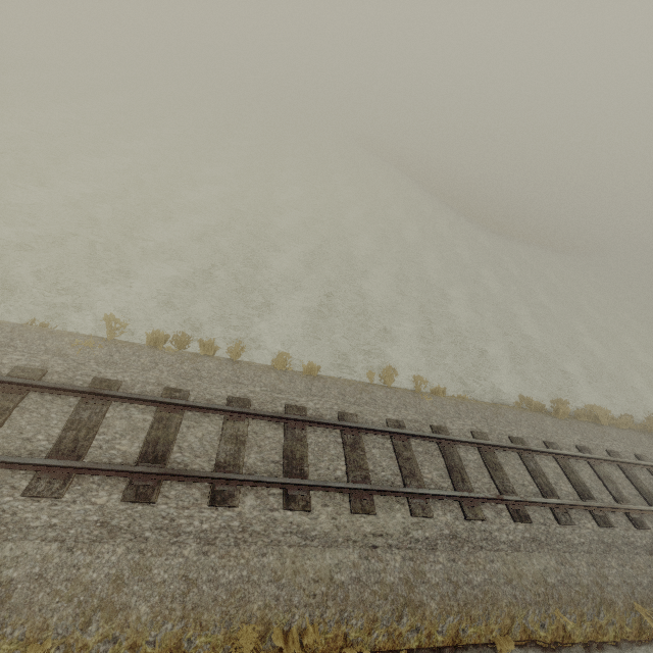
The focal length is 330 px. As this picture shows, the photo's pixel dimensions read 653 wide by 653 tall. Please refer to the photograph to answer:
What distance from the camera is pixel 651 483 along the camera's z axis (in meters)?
10.8

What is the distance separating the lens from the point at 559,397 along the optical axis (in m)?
14.7

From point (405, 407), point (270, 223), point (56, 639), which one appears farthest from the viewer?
point (270, 223)

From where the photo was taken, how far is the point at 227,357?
10047mm

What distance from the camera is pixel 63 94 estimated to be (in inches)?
969

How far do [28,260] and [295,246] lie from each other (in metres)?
11.0

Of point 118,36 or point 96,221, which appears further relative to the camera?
point 118,36

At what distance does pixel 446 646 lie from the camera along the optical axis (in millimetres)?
6137

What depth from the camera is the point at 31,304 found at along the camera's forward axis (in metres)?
9.36

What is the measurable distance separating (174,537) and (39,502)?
85.7 inches

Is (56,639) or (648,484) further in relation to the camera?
(648,484)

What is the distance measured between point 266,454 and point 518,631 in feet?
20.5

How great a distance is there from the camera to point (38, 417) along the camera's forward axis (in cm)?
614

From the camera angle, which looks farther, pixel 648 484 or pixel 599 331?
pixel 599 331

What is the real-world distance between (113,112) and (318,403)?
2996cm

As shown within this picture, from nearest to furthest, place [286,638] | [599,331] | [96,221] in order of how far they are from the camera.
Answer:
[286,638], [96,221], [599,331]

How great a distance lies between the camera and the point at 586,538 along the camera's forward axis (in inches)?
324

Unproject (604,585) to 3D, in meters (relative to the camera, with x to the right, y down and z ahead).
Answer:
(6.46, 6.01, 7.58)

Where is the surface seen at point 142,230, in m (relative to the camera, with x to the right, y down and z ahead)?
(-8.04, -4.21, 14.26)

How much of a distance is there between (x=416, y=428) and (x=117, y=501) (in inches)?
278
